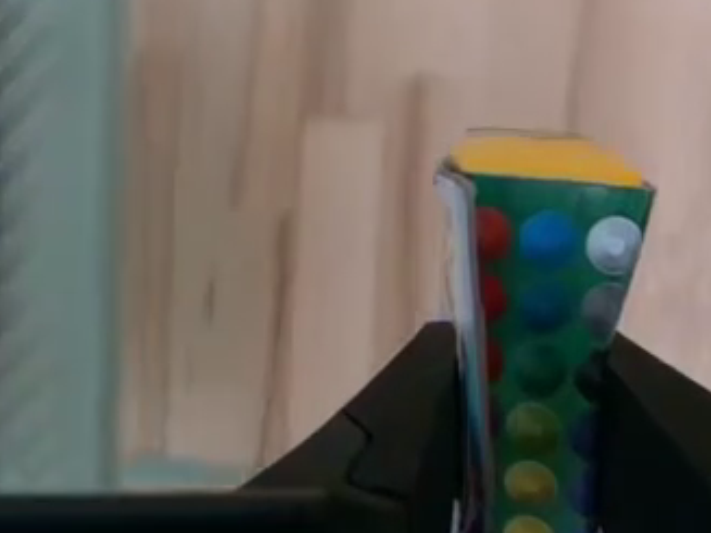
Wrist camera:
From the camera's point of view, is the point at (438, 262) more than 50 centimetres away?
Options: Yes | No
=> No
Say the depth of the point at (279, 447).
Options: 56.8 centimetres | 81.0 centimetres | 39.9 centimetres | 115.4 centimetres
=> 39.9 centimetres
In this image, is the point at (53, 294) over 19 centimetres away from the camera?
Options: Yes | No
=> Yes
